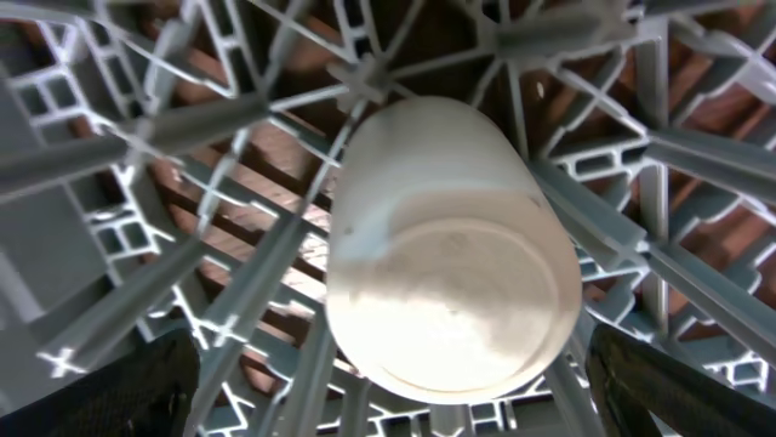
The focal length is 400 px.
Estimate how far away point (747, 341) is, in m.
0.128
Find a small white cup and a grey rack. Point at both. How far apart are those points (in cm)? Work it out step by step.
Small white cup: pixel (449, 244), depth ≈ 7.9 cm
Grey rack: pixel (110, 146), depth ≈ 9.4 cm
Difference in the image plane ≈ 8.2 cm
Depth difference = 9.4 − 7.9 = 1.5 cm
Straight-line distance = √(difference in the image plane² + depth difference²) = √(8.2² + 1.5²) = 8.3 cm
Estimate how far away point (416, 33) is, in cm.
15.6
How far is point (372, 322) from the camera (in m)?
0.085
